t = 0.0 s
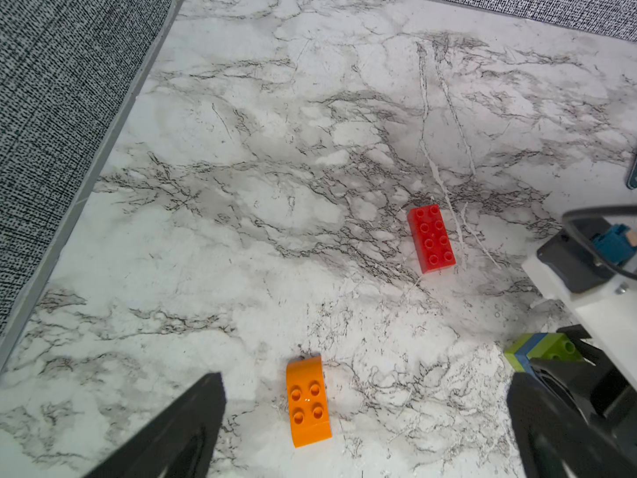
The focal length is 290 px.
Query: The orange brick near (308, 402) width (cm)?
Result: 3.2cm
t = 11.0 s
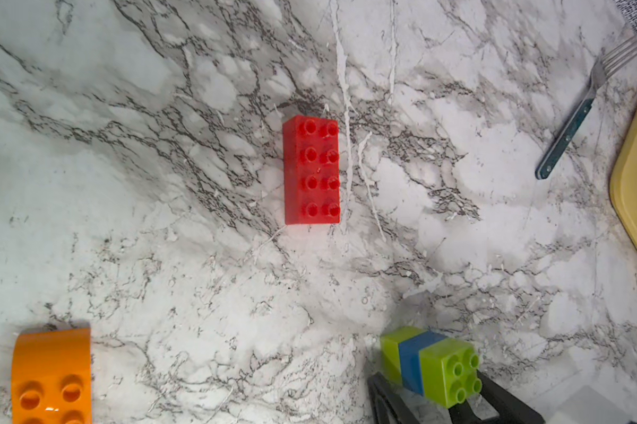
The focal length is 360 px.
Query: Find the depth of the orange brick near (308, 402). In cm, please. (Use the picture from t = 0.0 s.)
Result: 24.5cm
